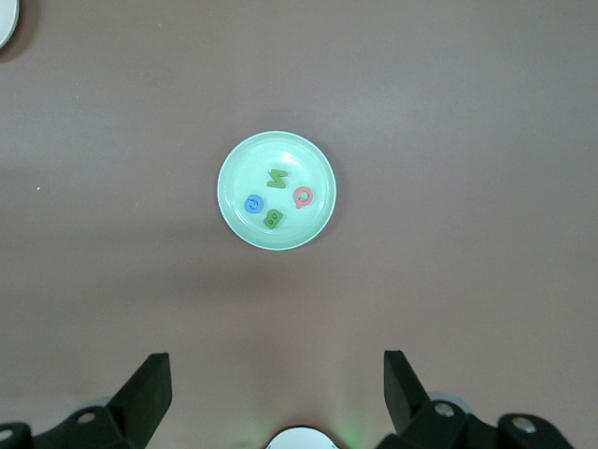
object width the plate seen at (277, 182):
198 millimetres
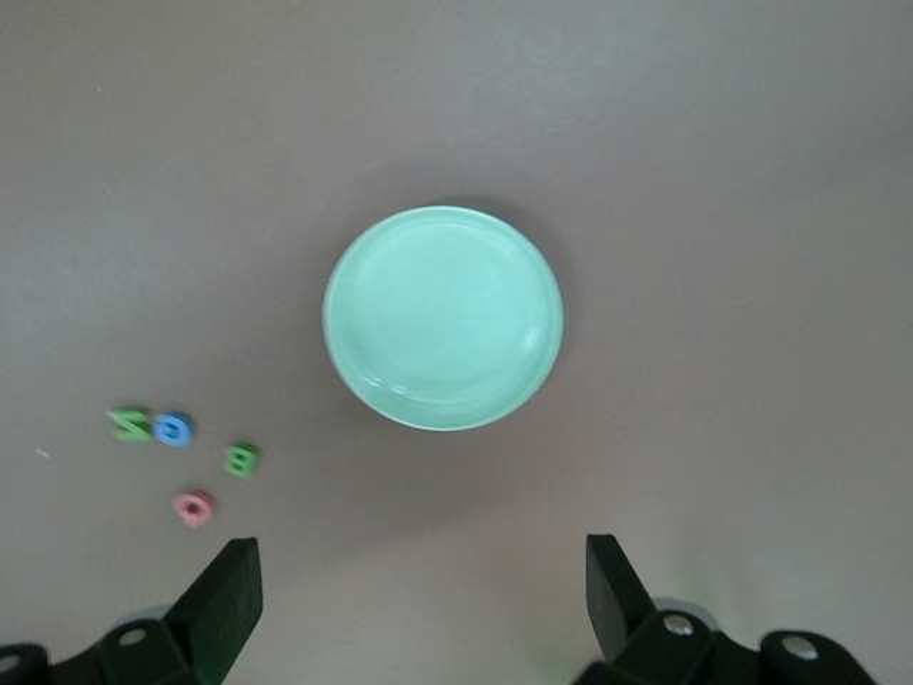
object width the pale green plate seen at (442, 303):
199 millimetres
